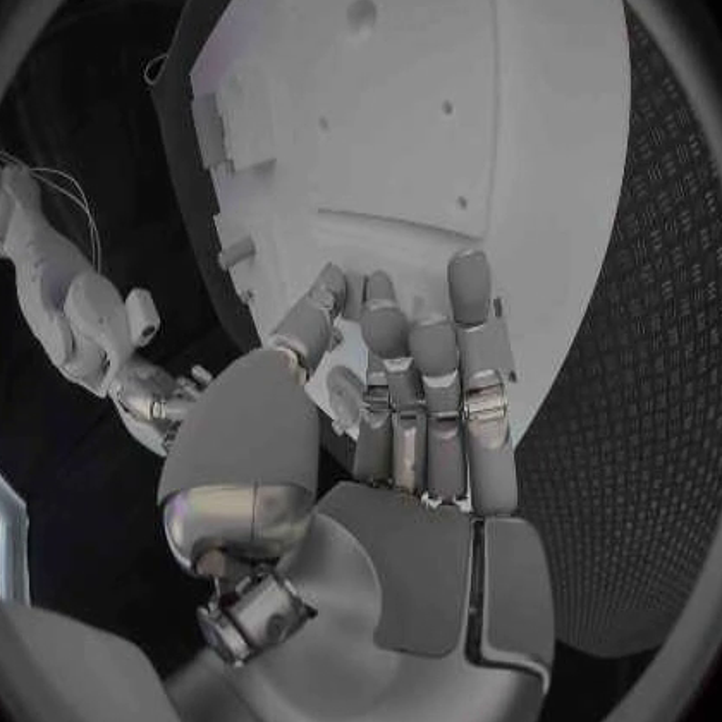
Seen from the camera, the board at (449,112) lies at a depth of 6.7cm.
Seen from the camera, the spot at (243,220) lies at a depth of 19.9cm.
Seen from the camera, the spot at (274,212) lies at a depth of 17.8cm.
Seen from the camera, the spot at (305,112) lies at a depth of 10.6cm.
